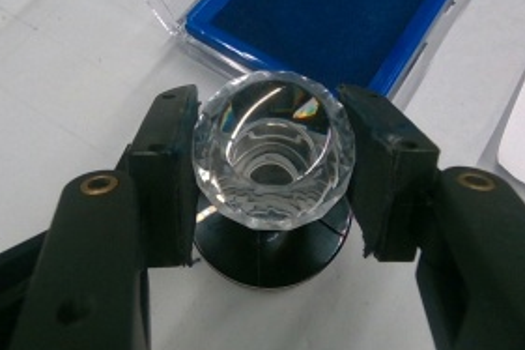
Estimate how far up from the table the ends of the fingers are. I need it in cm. about 4.8cm
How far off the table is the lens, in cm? about 14.6cm
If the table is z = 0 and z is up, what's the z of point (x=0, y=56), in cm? about 0.0cm
